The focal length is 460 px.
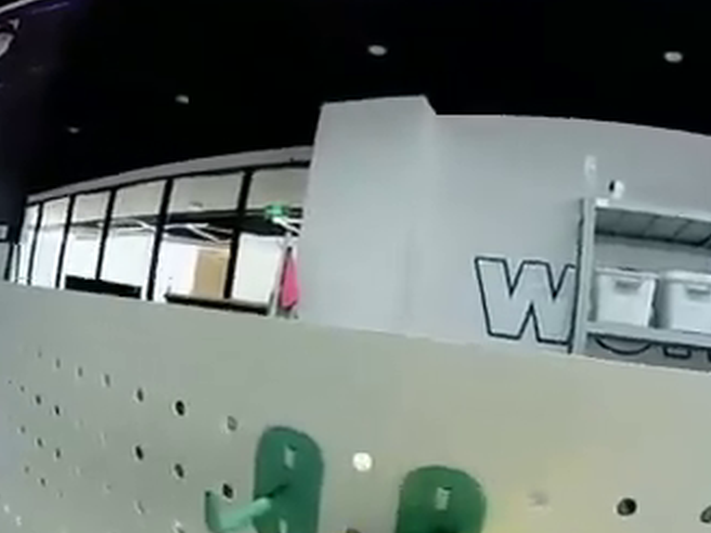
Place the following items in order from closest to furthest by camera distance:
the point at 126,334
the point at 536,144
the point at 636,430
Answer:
the point at 636,430, the point at 126,334, the point at 536,144

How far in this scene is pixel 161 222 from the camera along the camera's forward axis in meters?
4.301

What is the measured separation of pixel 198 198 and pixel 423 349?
14.320 feet

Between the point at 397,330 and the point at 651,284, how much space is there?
140.7cm

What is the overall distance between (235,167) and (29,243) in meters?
3.470

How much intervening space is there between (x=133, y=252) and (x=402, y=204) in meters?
3.106

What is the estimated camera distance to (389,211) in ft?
8.964

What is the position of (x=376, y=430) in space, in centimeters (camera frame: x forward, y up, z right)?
(12.6, -4.7, 0.6)

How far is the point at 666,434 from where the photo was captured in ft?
0.305

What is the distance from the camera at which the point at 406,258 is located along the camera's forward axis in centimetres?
263.8

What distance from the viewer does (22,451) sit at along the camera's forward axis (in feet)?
0.721

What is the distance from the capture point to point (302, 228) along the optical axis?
291.4cm

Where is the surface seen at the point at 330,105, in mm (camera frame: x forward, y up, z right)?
(3031, 1119, -181)

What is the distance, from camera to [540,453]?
10.6 centimetres

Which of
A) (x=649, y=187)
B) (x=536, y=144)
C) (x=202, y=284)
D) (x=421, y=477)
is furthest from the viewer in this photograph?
(x=202, y=284)

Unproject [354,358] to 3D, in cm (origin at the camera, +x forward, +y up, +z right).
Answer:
(13.3, -2.7, 0.0)

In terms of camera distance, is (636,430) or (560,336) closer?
(636,430)

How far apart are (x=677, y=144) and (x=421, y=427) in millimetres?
2908

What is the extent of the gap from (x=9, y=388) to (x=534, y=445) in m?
0.307

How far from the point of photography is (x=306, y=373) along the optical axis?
139 millimetres

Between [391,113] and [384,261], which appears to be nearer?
[384,261]

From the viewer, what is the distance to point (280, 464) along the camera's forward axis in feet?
0.451

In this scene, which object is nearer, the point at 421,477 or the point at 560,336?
the point at 421,477
